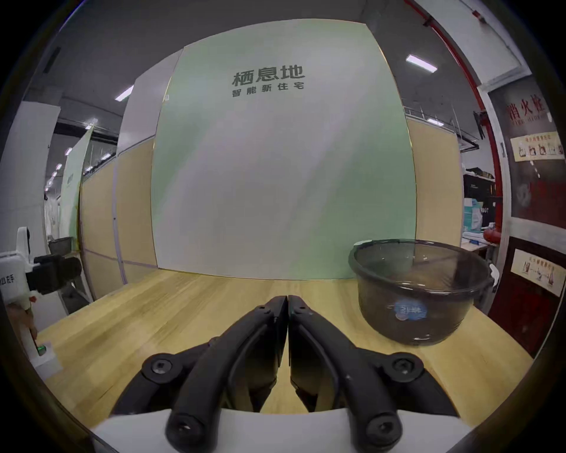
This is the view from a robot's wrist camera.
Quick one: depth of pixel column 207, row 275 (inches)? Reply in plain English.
In this image, the depth of pixel column 207, row 275 is roughly 24.7in.
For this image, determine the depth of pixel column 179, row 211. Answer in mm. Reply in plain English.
The depth of pixel column 179, row 211 is 609mm.
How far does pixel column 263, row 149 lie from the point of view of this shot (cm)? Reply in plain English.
The range from the camera to pixel column 263, row 149 is 55.0cm.
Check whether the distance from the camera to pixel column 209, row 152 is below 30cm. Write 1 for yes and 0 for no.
0
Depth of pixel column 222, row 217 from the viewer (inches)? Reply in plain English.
Seen from the camera, pixel column 222, row 217 lies at a depth of 23.3in.
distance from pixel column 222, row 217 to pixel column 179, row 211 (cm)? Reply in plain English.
From pixel column 222, row 217 to pixel column 179, row 211 it is 20.6cm.
